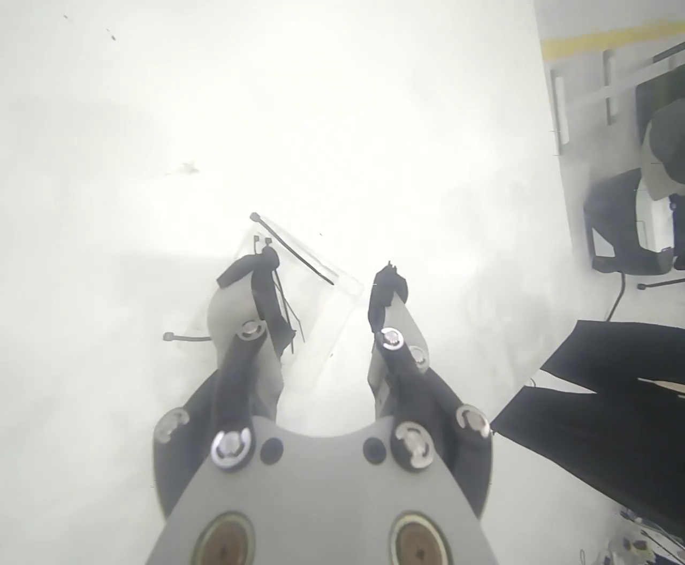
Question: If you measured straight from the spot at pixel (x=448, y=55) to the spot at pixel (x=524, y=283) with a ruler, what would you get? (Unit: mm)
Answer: Straight line: 305 millimeters.

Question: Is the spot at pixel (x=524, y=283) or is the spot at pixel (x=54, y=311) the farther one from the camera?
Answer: The spot at pixel (x=524, y=283), by depth.

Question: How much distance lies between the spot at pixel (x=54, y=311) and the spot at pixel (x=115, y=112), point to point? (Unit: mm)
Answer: Around 129 millimeters, point to point.

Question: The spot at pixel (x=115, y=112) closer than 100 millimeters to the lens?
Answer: No.

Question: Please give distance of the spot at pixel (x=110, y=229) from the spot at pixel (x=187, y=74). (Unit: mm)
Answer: Roughly 119 millimeters in a straight line.

